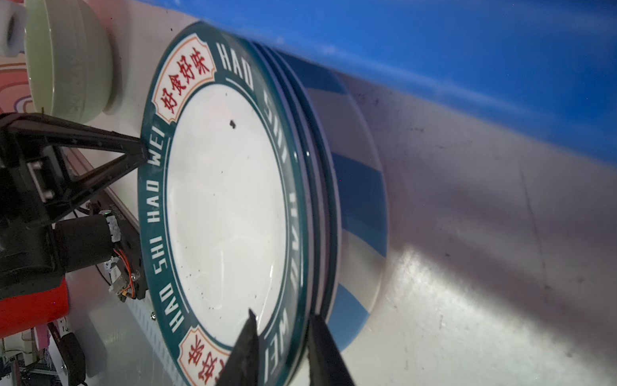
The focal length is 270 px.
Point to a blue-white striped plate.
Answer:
(358,196)

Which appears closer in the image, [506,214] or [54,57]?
[506,214]

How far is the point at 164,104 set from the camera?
0.18 meters

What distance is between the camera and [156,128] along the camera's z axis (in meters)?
0.19

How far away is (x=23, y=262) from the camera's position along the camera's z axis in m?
0.25

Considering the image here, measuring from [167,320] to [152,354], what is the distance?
0.654 feet

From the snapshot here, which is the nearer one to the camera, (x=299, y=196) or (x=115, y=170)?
(x=299, y=196)

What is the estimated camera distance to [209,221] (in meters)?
0.18

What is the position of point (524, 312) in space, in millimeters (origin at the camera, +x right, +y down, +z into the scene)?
(83, 43, 116)

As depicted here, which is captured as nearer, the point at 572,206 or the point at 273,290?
the point at 572,206

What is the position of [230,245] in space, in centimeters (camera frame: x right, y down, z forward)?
(-5.1, 3.1, 16.8)

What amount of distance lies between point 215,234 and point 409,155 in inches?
5.02

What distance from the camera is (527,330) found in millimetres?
116

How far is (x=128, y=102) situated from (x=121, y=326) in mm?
319

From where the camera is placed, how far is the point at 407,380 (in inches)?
5.79

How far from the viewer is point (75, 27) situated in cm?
25.2

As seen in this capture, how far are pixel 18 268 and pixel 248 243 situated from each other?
0.28 metres

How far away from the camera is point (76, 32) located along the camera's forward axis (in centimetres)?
25.3
